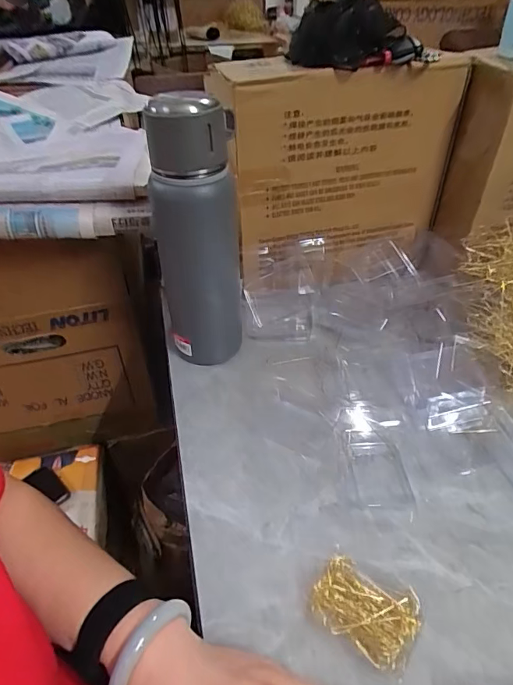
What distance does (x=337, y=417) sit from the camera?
46.0 cm

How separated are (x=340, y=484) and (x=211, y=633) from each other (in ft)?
0.531

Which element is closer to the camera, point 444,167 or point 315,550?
point 315,550

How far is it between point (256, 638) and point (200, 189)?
35.6 cm

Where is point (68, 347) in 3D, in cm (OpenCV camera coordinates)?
(-29.2, 0.8, 67.6)

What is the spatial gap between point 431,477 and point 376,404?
9.3 cm

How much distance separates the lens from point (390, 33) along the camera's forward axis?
46.9 cm

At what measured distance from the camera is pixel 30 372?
69.2cm

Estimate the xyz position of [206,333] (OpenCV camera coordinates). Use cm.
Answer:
(-5.6, -1.0, 48.6)

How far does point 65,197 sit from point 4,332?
271mm

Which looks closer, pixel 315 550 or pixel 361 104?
pixel 315 550

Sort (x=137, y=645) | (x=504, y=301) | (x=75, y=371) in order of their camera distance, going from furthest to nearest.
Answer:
(x=75, y=371)
(x=504, y=301)
(x=137, y=645)

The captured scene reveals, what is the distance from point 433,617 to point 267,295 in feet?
1.295

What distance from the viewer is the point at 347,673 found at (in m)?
0.296

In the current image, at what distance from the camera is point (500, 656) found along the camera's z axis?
0.995 feet

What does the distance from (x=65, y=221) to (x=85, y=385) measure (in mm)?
347

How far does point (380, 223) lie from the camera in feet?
1.974

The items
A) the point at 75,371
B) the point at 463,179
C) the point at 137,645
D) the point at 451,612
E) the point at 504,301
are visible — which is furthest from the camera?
the point at 75,371

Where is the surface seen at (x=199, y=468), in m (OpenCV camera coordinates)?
(-0.054, 0.119, 0.413)

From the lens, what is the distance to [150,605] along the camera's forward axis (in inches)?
11.42

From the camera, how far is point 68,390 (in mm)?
737

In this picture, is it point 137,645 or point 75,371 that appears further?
point 75,371

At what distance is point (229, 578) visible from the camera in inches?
13.51
